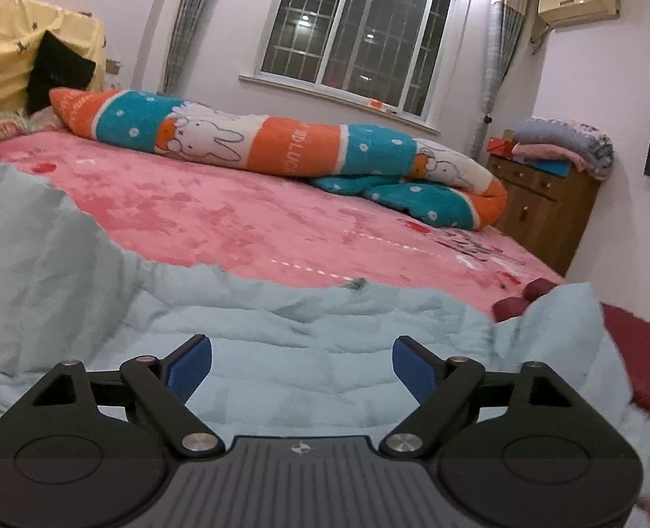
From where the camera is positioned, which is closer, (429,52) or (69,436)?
(69,436)

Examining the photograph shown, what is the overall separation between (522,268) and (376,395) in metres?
0.671

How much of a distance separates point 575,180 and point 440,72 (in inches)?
51.09

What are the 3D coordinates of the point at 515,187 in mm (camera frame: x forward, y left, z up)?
(1808, -1140, 448)

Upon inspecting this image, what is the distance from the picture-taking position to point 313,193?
0.792m

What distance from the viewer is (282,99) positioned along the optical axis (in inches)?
84.92

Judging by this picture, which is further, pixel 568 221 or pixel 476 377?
pixel 568 221

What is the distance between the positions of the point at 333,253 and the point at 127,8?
7.156 feet

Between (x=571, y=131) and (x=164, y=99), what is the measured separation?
70.30 inches

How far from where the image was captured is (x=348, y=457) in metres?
0.056

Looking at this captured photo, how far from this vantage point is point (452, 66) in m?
2.108

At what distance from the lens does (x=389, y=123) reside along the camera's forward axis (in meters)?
2.265

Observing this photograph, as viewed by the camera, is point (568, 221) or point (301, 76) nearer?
point (568, 221)

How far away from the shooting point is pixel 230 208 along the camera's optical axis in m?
0.558

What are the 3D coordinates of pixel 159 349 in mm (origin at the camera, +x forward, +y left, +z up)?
(191, 100, -53)

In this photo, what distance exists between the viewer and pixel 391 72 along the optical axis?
222.0 centimetres

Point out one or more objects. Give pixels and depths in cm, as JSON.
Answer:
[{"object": "pale blue garment", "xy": [276, 335], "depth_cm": 22.4}, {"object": "pink bed", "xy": [239, 213], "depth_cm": 55.2}]

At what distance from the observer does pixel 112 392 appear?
3.02 inches
